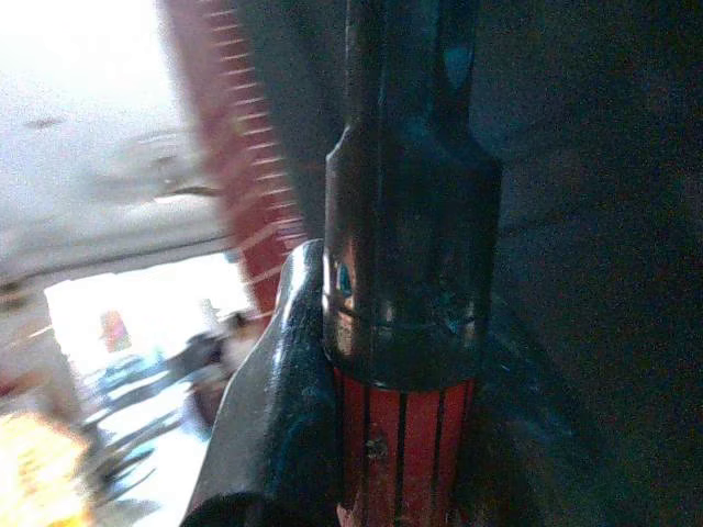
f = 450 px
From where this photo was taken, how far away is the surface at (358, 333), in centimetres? 5.9 cm
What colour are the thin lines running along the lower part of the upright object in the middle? The thin lines are black.
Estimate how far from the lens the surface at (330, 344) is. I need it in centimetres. 6.3 cm
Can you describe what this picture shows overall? A dark cylindrical object with a narrower upper part and a striped lower section stands upright in the middle, with dark, smooth gripper-like shapes beside it. The right side is very dark, while the left opens onto a bright, smeared background with a slanted band of brick-like pattern.
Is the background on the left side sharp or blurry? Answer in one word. Blurry
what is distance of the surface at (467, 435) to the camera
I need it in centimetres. 6.1 cm
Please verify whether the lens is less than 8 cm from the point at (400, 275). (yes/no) yes
